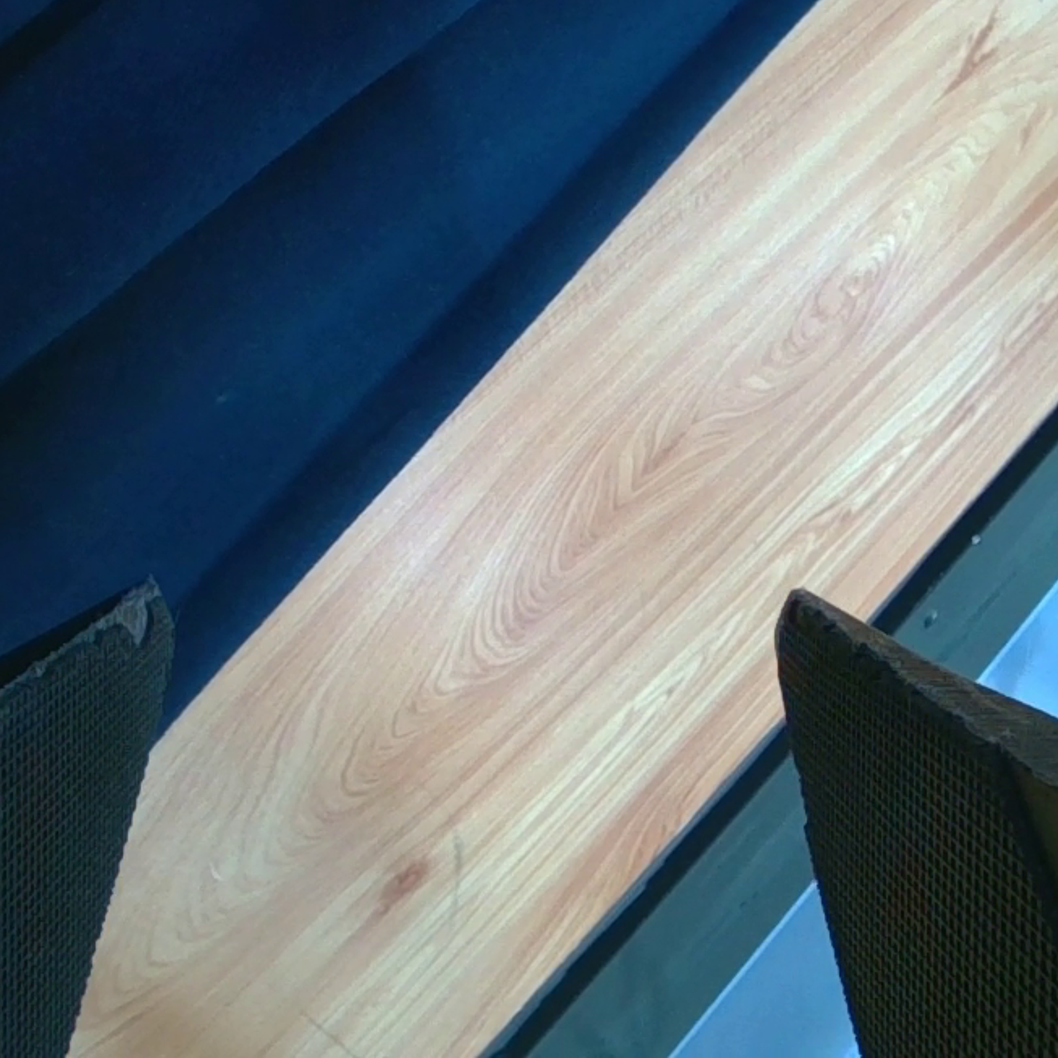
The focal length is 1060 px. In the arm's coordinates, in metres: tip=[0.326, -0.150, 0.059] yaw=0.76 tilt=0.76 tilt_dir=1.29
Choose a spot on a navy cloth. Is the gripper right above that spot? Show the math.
Navy cloth: at (60, 371)
Spot straight below the gripper: (285, 478)
Offset right in the image ≈ -0.035 m
Offset up in the image ≈ 0.030 m
Image right, in the arm's axes = (cos(yaw), sin(yaw)) = (cos(0.76), sin(0.76)) = (0.725, 0.689)
Image up, in the arm's axes = (-sin(yaw), cos(yaw)) = (-0.689, 0.725)
Move = offset right * image right + offset up * image up = -0.035 * (0.725, 0.689) + 0.030 * (-0.689, 0.725) = (-0.046, -0.002) m
New position = tip + move = (0.326, -0.150) + (-0.046, -0.002) = (0.280, -0.152) m
Length of the move = sqrt((-0.046)^2 + (-0.002)^2) = 0.046 m
Lined up (within 0.02 m)? 0.046 >= 0.02, so no
